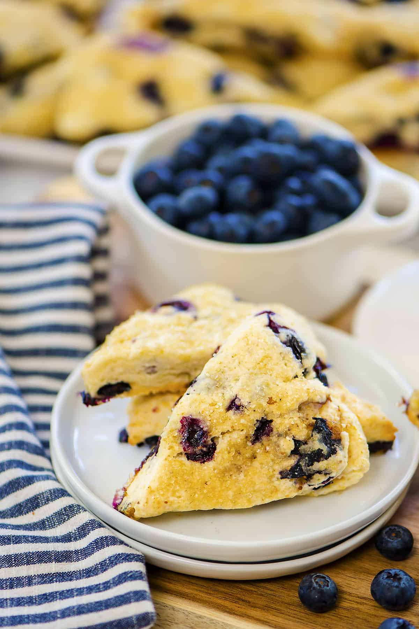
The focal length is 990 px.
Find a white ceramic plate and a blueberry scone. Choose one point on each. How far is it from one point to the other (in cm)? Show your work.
White ceramic plate: at (247, 567), depth ~ 37.2 cm
Blueberry scone: at (249, 430), depth ~ 37.7 cm
Offset in the image plane ~ 5.1 cm
Depth offset = 37.7 - 37.2 = 0.5 cm
Total distance = sqrt(offset in the image plane**2 + depth offset**2) = sqrt(5.1**2 + 0.5**2) = 5.1 cm
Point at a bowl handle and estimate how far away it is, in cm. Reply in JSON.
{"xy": [90, 164], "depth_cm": 52.7}
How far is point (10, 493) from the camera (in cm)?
40.0
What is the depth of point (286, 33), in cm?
69.7
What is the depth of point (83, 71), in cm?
66.9
